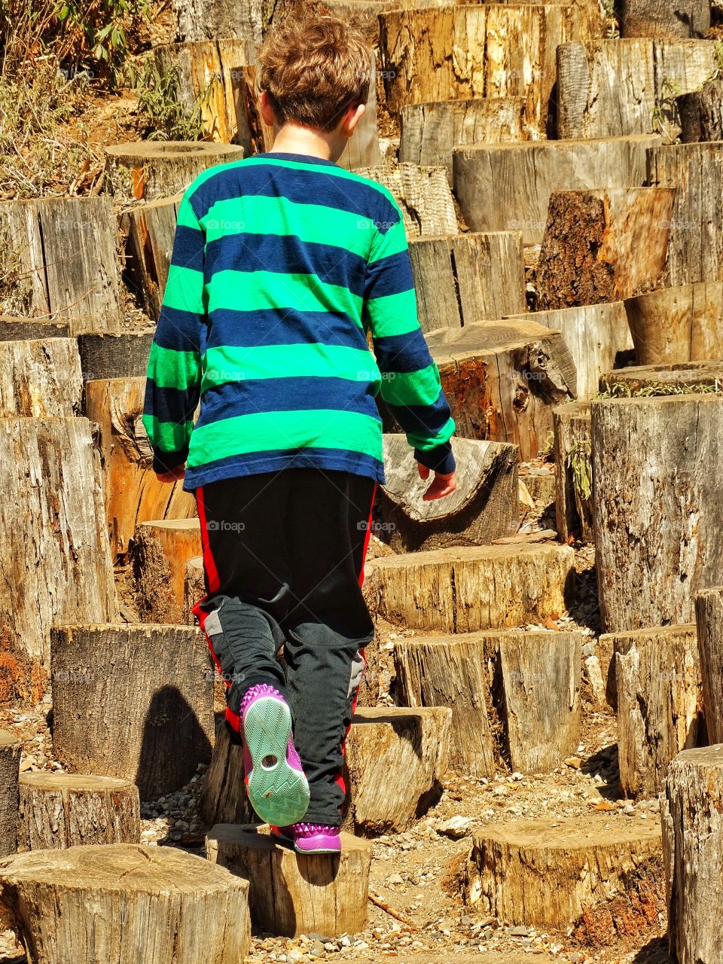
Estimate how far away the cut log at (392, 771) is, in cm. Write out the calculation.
Endpoints: (398, 707), (398, 831)
Physical size ≈ 32.3 cm
Apparent size = 831 - 707 = 124 px
Focal length ≈ 2460 px
Distance from the camera = focal length * physical size / apparent size = 2460 * 32.3 / 124 = 640.8 cm
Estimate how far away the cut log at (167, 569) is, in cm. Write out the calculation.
Endpoints: (166, 520), (169, 624)
Physical size ≈ 35.5 cm
Apparent size = sqrt((169 - 166)^2 + (624 - 520)^2) = 104 px
Distance from the camera = focal length * physical size / apparent size = 2460 * 35.5 / 104 = 839.7 cm
